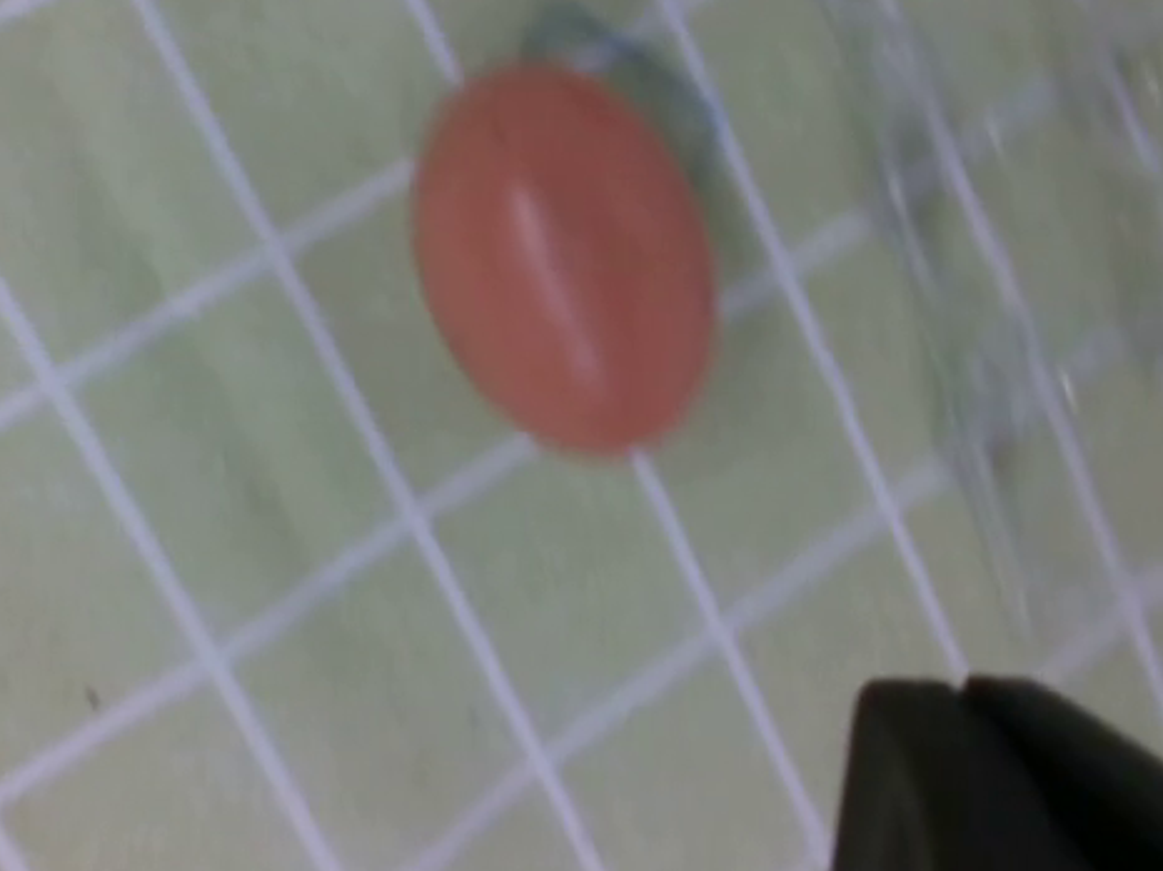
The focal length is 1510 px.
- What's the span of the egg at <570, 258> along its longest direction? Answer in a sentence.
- Tip to tip, the egg at <570, 258> measures about 5.9 cm.
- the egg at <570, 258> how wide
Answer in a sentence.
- The width of the egg at <570, 258> is 4.2 cm.
